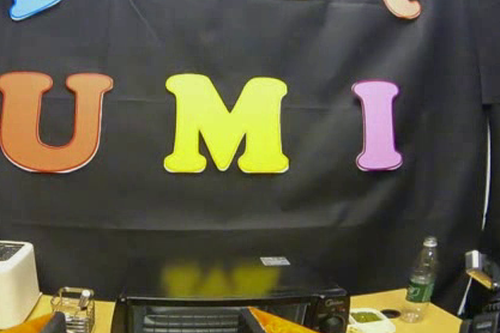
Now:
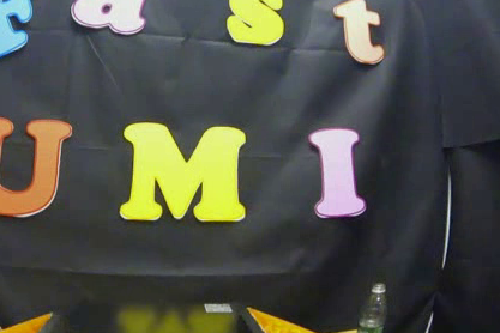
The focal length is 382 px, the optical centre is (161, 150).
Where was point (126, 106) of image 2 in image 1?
[167, 58]
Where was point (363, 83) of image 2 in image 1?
[402, 37]
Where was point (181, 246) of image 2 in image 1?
[227, 198]
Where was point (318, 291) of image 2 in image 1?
[365, 246]
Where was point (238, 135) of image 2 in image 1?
[279, 86]
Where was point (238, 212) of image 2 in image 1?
[282, 163]
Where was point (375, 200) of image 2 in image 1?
[416, 154]
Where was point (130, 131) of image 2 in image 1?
[171, 82]
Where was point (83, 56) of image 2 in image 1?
[121, 10]
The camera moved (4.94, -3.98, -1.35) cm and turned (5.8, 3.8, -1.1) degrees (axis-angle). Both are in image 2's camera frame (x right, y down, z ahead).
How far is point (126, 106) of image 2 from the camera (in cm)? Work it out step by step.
Same point in image 1: (167, 58)
Lens distortion: too large to triangulate
Depth ≈ 101.5 cm
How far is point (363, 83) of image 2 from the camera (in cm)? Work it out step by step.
Same point in image 1: (402, 37)
Lens distortion: too large to triangulate
Depth ≈ 105.0 cm
